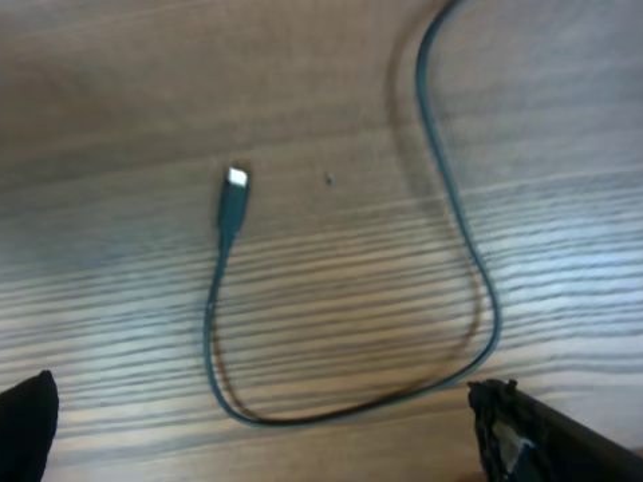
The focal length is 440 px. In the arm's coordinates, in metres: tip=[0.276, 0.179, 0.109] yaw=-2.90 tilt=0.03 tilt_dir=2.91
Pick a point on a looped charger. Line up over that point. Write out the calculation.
Looped charger: at (229, 201)
Going straight down, the gripper lands at: (261, 202)
Gap right in the image: about -0.014 m
Gap up in the image: about 0.001 m
Image right, in the arm's axes = (cos(yaw), sin(yaw)) = (cos(-2.90), sin(-2.90)) = (-0.971, -0.239)
Image up, in the arm's axes = (-sin(yaw), cos(yaw)) = (0.239, -0.971)
Move = gap right * image right + gap up * image up = -0.014 * (-0.971, -0.239) + 0.001 * (0.239, -0.971) = (0.014, 0.002) m
Goal = tip + move = (0.276, 0.179) + (0.014, 0.002) = (0.290, 0.181) m
Length of the move = sqrt(0.014^2 + 0.002^2) = 0.014 m
Lined up before moving (within 0.02 m)? 0.014 < 0.02, so yes
